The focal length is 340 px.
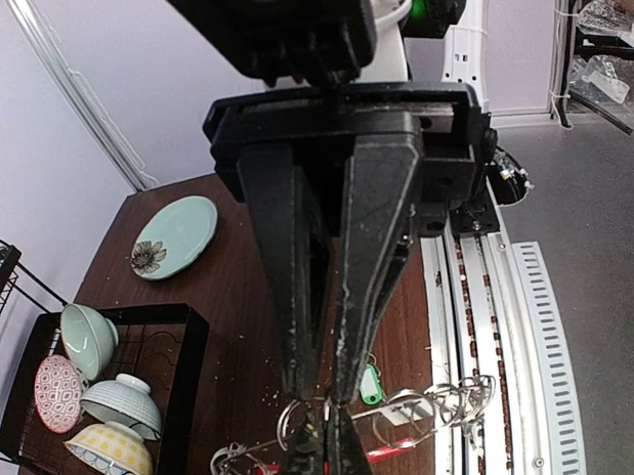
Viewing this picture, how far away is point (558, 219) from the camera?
413mm

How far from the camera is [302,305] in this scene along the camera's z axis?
96 millimetres

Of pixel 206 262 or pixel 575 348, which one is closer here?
pixel 575 348

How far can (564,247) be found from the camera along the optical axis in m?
0.383

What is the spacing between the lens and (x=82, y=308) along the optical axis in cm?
41.0

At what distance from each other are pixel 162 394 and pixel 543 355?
0.477 m

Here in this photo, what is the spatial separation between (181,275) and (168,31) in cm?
46.8

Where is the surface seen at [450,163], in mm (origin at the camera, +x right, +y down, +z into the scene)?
(47, -26, 114)

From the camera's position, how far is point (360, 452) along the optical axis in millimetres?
67

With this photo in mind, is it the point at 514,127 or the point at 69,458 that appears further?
the point at 514,127

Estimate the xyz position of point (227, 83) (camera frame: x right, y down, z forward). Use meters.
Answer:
(-0.181, -0.312, 0.636)

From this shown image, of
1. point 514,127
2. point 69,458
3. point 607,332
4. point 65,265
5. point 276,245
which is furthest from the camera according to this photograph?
point 65,265

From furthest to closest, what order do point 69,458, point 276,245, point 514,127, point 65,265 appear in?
point 65,265
point 514,127
point 69,458
point 276,245

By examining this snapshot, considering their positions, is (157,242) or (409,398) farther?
(157,242)

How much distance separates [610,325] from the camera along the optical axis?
0.977 ft

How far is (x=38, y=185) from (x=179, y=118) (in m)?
0.351

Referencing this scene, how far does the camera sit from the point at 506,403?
297mm

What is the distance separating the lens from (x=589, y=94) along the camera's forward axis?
0.537 m

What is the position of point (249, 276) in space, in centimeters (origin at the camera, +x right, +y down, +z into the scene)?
(-10.2, 5.9, 51.3)

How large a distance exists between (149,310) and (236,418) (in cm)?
19.8

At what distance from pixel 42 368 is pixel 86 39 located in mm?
648

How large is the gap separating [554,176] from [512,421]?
0.388 m

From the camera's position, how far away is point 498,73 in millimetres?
539
